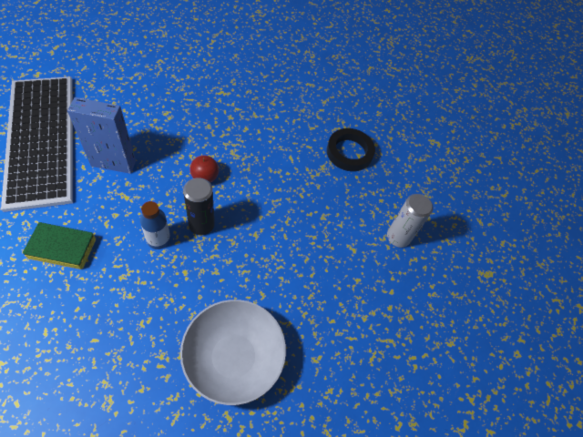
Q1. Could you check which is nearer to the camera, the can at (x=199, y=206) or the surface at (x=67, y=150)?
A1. The can at (x=199, y=206).

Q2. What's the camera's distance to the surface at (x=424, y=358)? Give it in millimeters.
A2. Around 857 mm.

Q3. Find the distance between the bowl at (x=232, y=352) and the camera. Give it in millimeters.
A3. Roughly 818 mm from the viewpoint.

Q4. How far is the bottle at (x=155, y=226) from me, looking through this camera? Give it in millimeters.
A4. About 835 mm from the camera.

